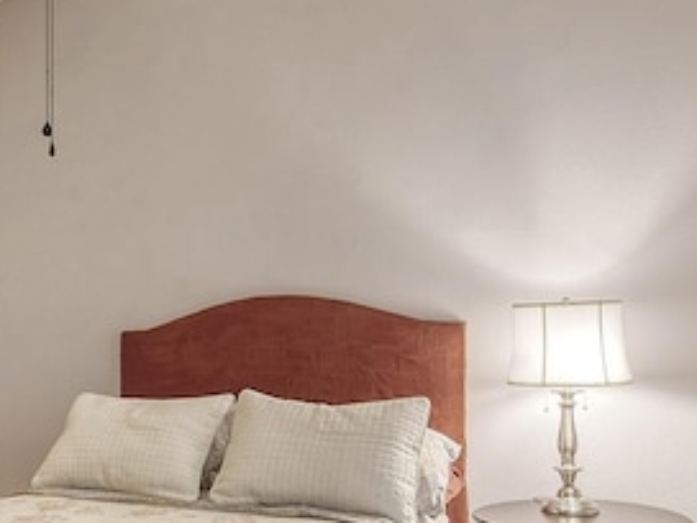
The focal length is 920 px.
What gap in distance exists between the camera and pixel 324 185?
11.3 ft

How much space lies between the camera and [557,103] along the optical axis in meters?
3.25

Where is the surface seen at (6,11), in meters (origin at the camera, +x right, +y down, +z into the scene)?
(-1.49, -1.09, 3.90)

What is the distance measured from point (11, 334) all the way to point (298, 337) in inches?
52.4

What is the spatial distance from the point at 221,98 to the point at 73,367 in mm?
1248

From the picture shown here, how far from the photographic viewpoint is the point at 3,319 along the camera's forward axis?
3.78 meters

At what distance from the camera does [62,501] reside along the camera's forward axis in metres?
2.71

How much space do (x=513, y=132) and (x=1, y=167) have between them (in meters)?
2.12

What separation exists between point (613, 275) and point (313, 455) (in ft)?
3.83

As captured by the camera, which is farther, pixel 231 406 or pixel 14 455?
pixel 14 455

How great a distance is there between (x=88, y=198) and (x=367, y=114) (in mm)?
1195

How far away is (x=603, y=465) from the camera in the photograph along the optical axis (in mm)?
3124

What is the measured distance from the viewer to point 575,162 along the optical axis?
3.22m

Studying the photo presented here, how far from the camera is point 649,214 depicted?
3142mm

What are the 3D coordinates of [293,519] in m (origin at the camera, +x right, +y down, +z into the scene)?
(-0.15, 0.72, 2.54)

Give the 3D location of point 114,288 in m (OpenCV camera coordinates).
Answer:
(-0.96, 0.11, 3.66)

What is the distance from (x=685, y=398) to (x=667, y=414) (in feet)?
0.23

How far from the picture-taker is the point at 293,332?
11.0 feet

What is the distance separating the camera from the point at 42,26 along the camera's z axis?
3848mm
